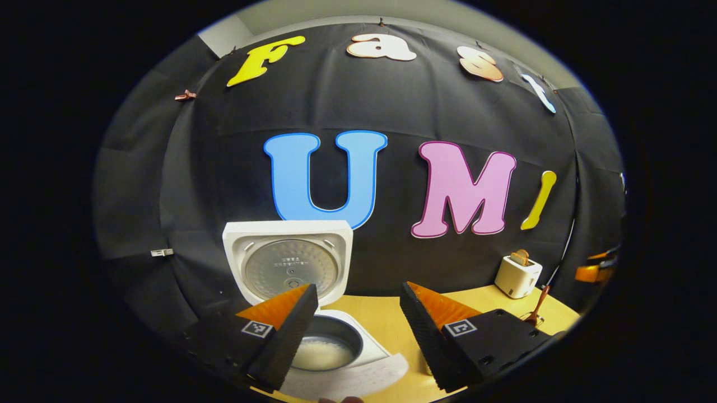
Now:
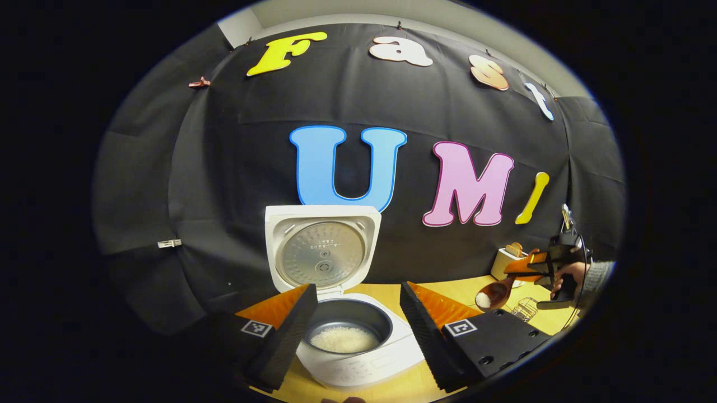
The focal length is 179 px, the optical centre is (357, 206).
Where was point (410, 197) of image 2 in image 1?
[397, 206]
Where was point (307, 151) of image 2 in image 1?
[281, 161]
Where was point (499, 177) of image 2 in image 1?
[500, 179]
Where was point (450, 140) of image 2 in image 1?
[439, 139]
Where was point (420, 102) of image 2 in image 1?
[403, 99]
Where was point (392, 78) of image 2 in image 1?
[371, 76]
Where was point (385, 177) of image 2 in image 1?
[364, 185]
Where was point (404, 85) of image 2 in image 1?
[383, 83]
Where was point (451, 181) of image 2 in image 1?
[443, 186]
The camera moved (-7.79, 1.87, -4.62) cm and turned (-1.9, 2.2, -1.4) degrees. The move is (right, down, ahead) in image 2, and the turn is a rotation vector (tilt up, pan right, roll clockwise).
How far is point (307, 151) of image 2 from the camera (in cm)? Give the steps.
Match in image 1: (281, 161)
Lens distortion: too large to triangulate
Depth by eye ≈ 48.9 cm
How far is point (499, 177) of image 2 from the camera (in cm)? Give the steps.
Match in image 1: (500, 179)
Lens distortion: too large to triangulate
Depth by eye ≈ 51.0 cm
